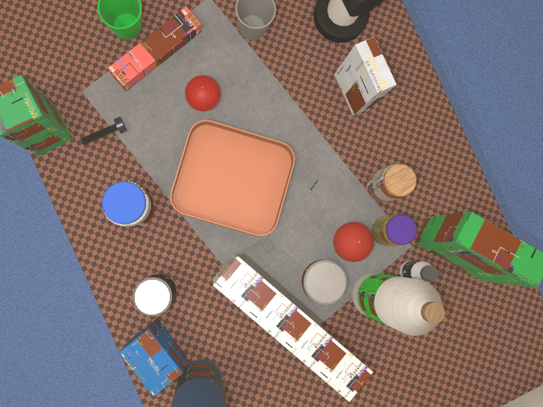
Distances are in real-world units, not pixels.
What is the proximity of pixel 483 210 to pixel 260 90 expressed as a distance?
0.51m

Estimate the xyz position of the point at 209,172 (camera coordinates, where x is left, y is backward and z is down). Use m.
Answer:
(0.120, -1.110, -0.060)

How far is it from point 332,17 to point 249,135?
0.28m

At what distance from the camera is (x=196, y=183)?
1.11 metres

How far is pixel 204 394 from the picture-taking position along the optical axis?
847 millimetres

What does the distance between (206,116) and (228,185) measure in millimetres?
143

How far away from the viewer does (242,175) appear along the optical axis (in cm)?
111.6

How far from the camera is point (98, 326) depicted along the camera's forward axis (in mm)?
1890

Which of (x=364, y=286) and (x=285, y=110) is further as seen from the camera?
(x=285, y=110)

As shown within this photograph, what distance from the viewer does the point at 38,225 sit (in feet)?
6.22

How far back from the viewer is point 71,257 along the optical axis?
1898 mm

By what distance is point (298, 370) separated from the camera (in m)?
1.10

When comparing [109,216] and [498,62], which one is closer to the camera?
[109,216]

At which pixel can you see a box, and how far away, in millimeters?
[291, 327], 909 millimeters

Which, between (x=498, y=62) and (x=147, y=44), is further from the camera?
(x=498, y=62)

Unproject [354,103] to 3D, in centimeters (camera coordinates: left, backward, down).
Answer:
(-16.2, -111.5, -19.5)

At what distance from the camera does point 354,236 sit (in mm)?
1062

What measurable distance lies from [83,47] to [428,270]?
0.78 meters

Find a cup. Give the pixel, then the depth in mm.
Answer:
[254, 17], 1143 mm
